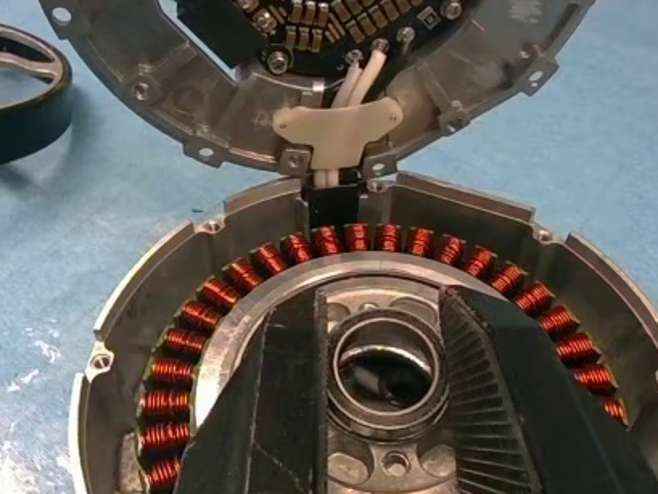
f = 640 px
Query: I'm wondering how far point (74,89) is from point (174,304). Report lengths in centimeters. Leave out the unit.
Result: 12.1
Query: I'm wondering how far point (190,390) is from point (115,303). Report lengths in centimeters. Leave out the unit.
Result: 2.0
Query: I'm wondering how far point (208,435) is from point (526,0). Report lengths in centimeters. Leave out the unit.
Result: 9.1
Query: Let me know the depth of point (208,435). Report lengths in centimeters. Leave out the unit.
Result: 7.0
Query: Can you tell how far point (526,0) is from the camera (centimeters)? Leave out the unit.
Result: 11.3
